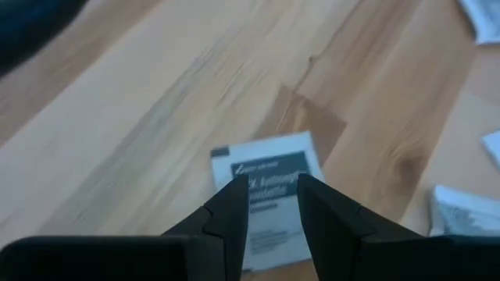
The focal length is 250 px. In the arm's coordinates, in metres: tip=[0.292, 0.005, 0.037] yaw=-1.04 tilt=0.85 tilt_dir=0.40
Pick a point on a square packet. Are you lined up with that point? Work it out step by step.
Square packet: pixel (269, 194)
Going straight down, the gripper lands at: (270, 193)
Error right in the picture ≈ -0.001 m
Error up in the picture ≈ -0.001 m
Picture right, in the arm's axes = (cos(yaw), sin(yaw)) = (cos(-1.04), sin(-1.04)) = (0.506, -0.862)
Picture up, in the arm's axes = (-sin(yaw), cos(yaw)) = (0.862, 0.506)
Move = error right × picture right + error up × picture up = -0.001 × (0.506, -0.862) + (-0.001) × (0.862, 0.506) = (-0.001, 0.000) m
Target = tip + move = (0.292, 0.005) + (-0.001, 0.000) = (0.291, 0.005) m
Distance to move = √((-0.001)² + 0.000²) = 0.001 m
Lined up (within 0.02 m)? 0.001 < 0.02, so yes
